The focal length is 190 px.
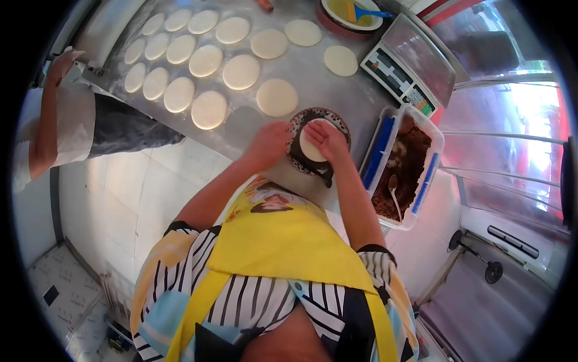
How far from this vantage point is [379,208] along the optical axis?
54.9cm

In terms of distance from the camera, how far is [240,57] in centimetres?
46.3

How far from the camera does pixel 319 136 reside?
507 millimetres

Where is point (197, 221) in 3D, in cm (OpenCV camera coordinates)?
(-19.9, 8.0, 33.9)

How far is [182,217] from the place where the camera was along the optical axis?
326 millimetres

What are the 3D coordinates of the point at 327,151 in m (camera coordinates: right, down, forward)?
(0.089, -0.085, 0.486)

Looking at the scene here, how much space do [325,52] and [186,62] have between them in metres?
0.468

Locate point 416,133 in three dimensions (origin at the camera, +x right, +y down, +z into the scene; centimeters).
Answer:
(43.2, -17.5, 54.0)

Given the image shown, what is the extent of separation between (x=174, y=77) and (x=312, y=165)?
1.817 feet

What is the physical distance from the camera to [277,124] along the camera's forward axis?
0.415 meters

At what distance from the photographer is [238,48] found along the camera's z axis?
46.2 centimetres

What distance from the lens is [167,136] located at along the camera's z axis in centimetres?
98.2

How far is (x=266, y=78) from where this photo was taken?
0.500 m

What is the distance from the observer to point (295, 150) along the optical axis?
0.524m

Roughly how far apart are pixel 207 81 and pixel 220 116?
13.3 centimetres

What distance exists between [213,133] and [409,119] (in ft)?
1.994

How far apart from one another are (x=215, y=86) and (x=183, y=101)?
115 mm

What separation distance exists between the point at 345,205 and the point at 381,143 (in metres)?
0.226
